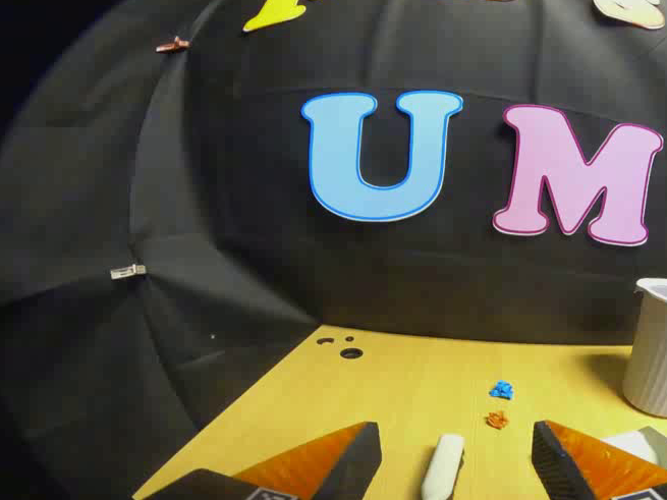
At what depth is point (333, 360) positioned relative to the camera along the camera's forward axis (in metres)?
0.66

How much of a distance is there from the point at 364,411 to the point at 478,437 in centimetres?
19.3

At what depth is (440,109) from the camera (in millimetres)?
568

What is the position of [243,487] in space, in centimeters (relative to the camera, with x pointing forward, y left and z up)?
(9.0, 4.6, -9.5)

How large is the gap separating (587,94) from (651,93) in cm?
17.3

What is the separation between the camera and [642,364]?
0.33 meters

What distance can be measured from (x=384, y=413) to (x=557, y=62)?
831 millimetres

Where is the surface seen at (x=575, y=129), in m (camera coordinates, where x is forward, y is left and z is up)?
(0.469, -0.441, 0.292)

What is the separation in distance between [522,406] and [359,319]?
444mm

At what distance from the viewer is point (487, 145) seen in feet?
1.83

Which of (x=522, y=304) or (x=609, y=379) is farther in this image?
(x=522, y=304)

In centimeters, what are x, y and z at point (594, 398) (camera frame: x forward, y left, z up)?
(38.8, -44.9, -31.1)

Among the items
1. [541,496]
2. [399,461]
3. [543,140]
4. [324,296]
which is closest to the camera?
[541,496]

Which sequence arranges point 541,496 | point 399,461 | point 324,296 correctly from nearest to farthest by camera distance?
1. point 541,496
2. point 399,461
3. point 324,296

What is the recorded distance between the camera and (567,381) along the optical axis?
1.511 ft

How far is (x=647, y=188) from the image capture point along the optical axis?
42.3cm

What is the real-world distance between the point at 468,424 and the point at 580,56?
33.05 inches

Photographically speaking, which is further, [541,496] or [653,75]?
[653,75]

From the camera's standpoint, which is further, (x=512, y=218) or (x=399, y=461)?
(x=512, y=218)

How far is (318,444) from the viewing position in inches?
5.43

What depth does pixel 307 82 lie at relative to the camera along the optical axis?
2.170 feet

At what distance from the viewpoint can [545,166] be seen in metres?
0.52

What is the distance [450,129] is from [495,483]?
27.03 inches
